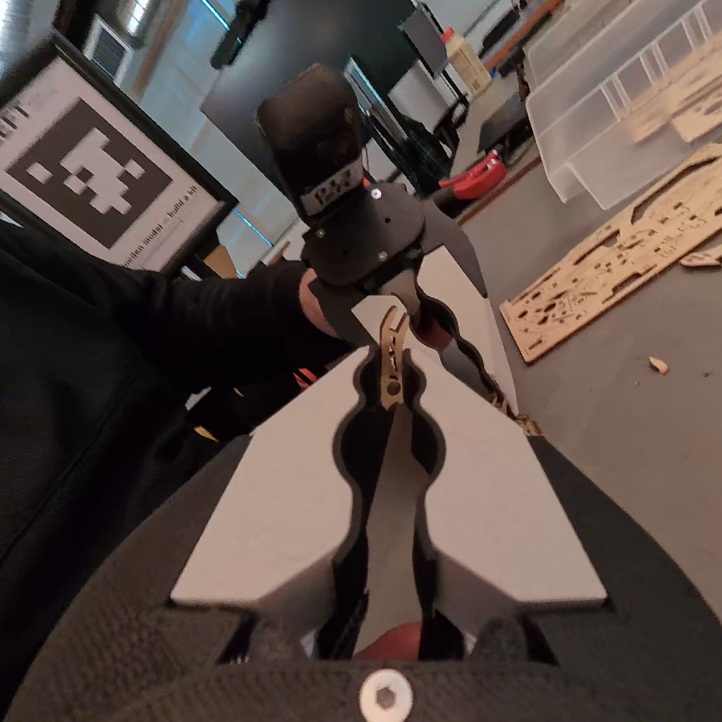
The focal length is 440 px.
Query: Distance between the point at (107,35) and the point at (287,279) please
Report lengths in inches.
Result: 200.5 inches
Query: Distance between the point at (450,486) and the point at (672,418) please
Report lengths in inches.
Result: 5.7 inches
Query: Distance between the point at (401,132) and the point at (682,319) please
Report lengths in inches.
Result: 65.8 inches
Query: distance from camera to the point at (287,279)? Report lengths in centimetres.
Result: 35.6 centimetres
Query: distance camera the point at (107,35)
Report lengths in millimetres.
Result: 4171 millimetres
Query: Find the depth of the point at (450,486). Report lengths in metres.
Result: 0.080 metres
